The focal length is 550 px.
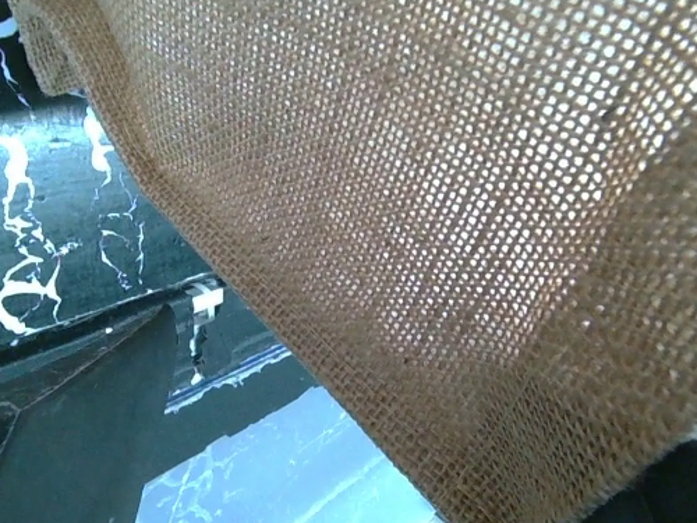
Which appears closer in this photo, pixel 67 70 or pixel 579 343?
pixel 579 343

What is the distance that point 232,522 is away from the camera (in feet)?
1.386

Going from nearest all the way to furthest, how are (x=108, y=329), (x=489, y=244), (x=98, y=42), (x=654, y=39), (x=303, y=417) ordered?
(x=654, y=39)
(x=489, y=244)
(x=98, y=42)
(x=108, y=329)
(x=303, y=417)

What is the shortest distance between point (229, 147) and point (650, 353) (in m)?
0.101

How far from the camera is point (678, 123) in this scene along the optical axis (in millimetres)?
72

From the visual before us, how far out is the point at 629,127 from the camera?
7.7cm

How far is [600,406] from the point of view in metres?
0.082

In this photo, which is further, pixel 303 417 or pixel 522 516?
pixel 303 417

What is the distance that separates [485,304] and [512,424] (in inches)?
0.85

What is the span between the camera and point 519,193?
89 mm

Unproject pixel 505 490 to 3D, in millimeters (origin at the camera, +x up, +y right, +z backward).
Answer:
(-41, 28, -100)

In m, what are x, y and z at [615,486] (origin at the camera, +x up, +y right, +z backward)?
(-0.031, 0.037, -0.077)

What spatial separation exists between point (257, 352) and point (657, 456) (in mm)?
306

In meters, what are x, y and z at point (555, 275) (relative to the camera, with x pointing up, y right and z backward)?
(-0.002, 0.034, -0.090)

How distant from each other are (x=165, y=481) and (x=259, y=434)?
0.255ft

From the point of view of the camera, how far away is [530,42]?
8.0 cm

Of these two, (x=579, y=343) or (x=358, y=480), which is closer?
(x=579, y=343)

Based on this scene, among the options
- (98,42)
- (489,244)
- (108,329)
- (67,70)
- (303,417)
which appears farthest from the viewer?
(303,417)

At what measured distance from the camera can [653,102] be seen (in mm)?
73

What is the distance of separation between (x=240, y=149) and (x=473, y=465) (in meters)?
0.088

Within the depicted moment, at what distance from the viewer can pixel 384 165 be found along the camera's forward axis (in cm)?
10.6

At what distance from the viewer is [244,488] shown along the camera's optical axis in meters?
0.416

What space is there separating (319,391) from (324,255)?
0.332 meters
